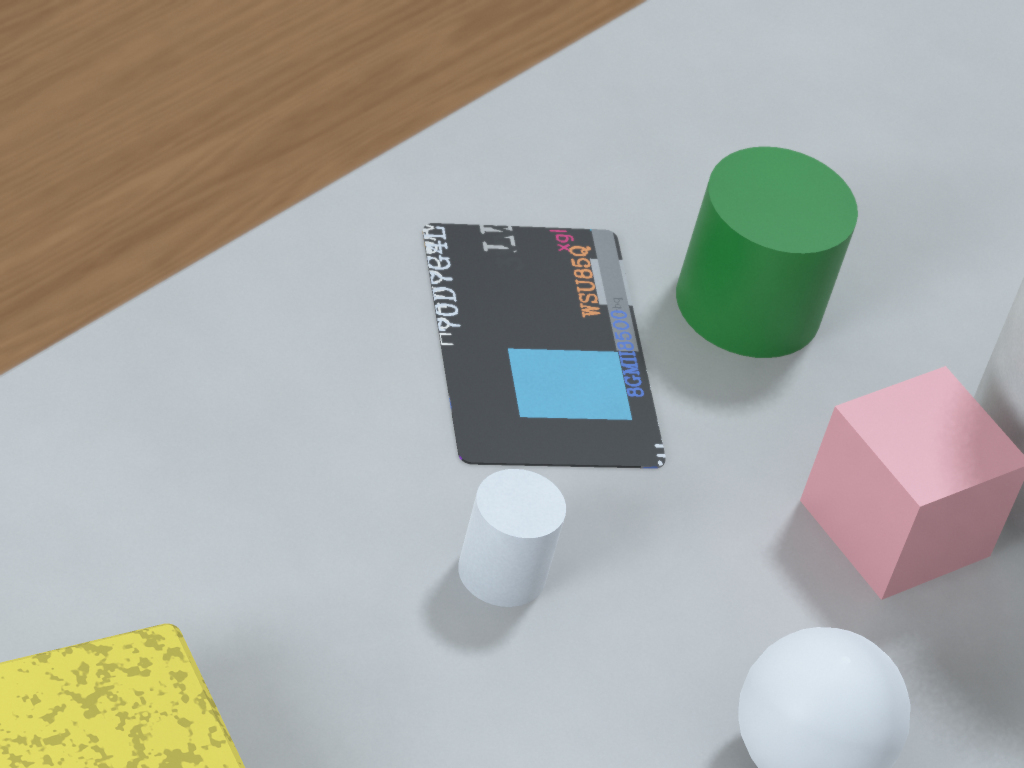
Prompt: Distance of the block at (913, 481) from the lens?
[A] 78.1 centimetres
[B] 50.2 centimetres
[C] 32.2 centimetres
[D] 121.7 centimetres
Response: A

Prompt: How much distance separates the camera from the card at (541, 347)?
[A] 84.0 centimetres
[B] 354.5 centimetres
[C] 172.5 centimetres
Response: A

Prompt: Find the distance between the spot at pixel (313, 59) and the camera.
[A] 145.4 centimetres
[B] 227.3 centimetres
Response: B

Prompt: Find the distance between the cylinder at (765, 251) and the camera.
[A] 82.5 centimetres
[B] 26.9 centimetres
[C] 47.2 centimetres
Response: A

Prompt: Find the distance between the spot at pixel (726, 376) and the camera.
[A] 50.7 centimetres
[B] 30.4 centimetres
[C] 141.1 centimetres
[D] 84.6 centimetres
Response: D

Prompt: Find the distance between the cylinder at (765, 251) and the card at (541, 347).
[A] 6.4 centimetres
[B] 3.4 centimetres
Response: A

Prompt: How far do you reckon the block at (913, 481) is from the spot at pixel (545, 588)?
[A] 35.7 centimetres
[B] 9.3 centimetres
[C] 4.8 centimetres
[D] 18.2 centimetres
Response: B

